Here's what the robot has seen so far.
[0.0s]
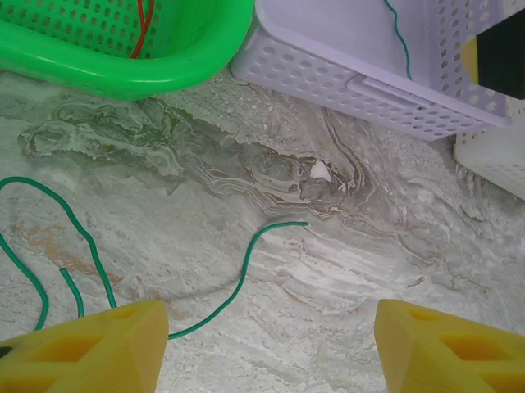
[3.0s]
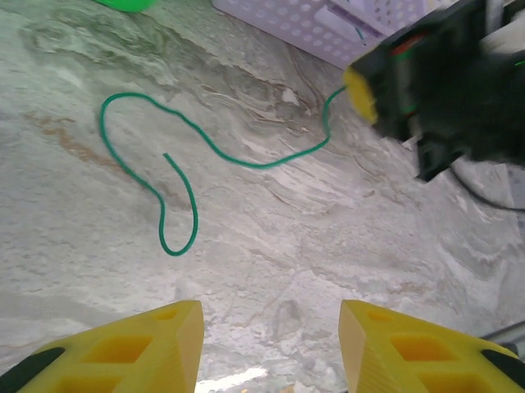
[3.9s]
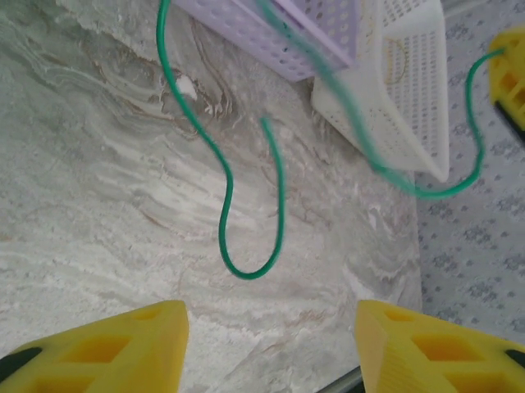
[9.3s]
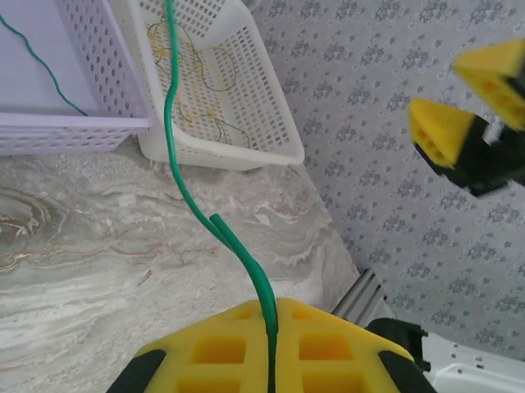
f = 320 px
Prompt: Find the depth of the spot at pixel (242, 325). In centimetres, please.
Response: approximately 7.4 centimetres

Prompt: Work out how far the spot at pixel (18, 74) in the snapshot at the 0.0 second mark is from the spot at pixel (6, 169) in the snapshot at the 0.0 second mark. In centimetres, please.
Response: approximately 6.5 centimetres

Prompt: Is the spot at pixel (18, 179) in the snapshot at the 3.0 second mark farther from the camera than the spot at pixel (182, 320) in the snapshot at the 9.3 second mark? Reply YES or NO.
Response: NO

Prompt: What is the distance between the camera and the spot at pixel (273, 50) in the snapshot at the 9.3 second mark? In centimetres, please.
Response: approximately 79.8 centimetres

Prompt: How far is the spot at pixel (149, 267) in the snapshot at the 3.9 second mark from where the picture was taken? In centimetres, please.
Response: approximately 22.4 centimetres

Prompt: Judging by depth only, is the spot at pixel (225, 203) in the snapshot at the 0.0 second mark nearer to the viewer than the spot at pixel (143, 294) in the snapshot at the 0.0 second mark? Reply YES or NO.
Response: NO

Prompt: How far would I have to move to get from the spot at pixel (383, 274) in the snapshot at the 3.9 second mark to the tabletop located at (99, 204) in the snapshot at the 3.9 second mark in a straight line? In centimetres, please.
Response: approximately 45.0 centimetres

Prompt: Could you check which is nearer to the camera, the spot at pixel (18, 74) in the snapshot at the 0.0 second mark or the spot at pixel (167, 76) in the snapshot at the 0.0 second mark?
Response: the spot at pixel (167, 76) in the snapshot at the 0.0 second mark

